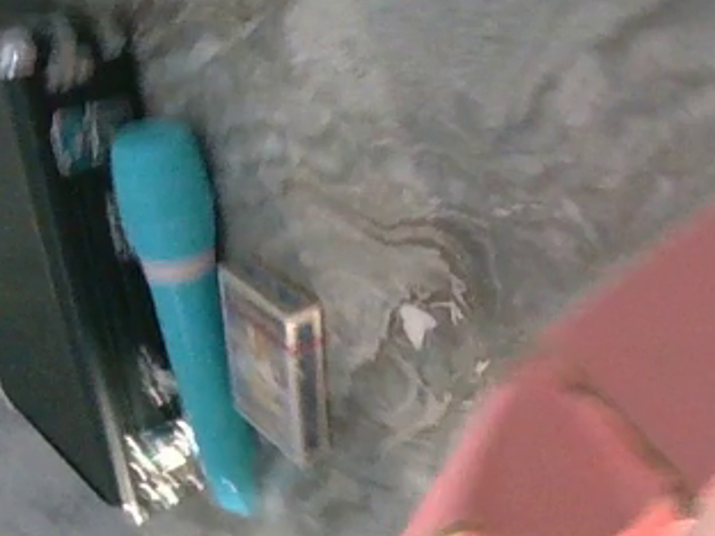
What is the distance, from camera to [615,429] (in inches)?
4.17

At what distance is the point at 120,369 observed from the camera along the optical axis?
526 millimetres

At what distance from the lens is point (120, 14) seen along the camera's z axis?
480mm

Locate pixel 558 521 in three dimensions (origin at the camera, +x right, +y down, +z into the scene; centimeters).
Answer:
(2.3, 2.9, 10.0)

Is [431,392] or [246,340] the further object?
[246,340]

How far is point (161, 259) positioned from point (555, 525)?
0.37 metres

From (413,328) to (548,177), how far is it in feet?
0.35

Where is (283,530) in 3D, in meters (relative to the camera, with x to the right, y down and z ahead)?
(-0.044, 0.159, 0.543)

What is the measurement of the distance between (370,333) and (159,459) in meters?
0.23

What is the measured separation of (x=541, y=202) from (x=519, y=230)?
16 millimetres

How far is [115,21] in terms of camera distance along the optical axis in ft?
1.60

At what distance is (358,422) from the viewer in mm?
425

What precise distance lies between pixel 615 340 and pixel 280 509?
44.9cm

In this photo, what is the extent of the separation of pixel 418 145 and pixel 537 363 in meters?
0.22

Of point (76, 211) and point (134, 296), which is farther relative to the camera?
point (134, 296)

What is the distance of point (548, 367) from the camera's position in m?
0.11

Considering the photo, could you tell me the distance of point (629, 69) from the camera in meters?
0.24

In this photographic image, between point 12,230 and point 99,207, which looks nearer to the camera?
point 99,207

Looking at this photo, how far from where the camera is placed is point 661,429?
10.7 cm

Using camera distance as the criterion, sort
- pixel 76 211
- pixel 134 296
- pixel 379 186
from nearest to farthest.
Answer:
1. pixel 379 186
2. pixel 76 211
3. pixel 134 296

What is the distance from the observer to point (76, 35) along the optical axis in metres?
0.46

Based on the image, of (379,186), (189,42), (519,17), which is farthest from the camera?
(189,42)

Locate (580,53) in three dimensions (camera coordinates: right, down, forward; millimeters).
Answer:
(64, -61, 252)
